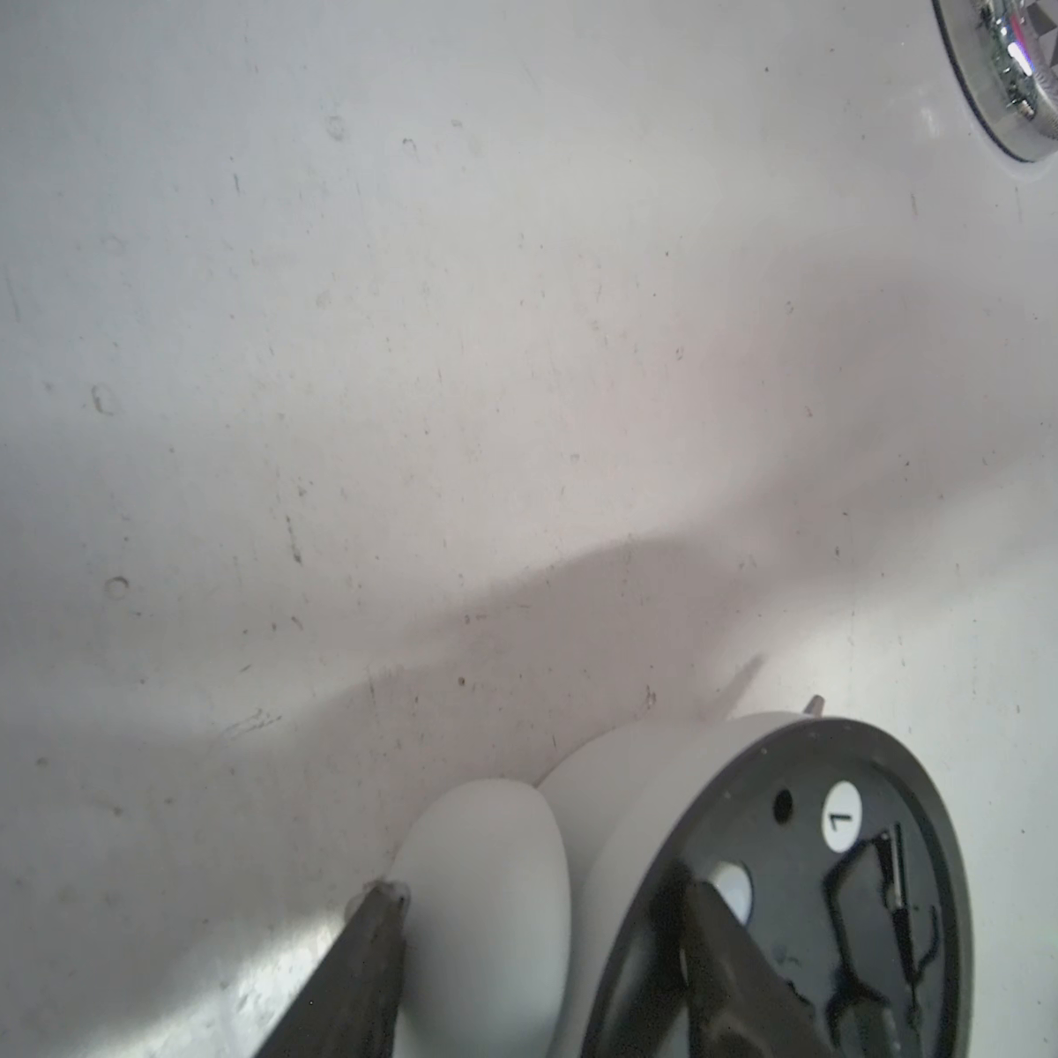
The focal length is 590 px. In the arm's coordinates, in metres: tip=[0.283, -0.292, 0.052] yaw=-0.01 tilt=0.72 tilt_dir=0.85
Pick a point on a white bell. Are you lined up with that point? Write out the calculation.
White bell: at (474, 933)
Spot straight below the gripper: (489, 884)
Error right in the image ≈ -0.006 m
Error up in the image ≈ -0.002 m
Image right, in the arm's axes = (cos(yaw), sin(yaw)) = (cos(-0.01), sin(-0.01)) = (1.000, -0.010)
Image up, in the arm's axes = (-sin(yaw), cos(yaw)) = (0.010, 1.000)
Move = error right * image right + error up * image up = -0.006 * (1.000, -0.010) + (-0.002) * (0.010, 1.000) = (-0.006, -0.002) m
Goal = tip + move = (0.283, -0.292) + (-0.006, -0.002) = (0.277, -0.294) m
Length of the move = sqrt((-0.006)^2 + (-0.002)^2) = 0.006 m
Lined up (within 0.02 m)? 0.006 < 0.02, so yes
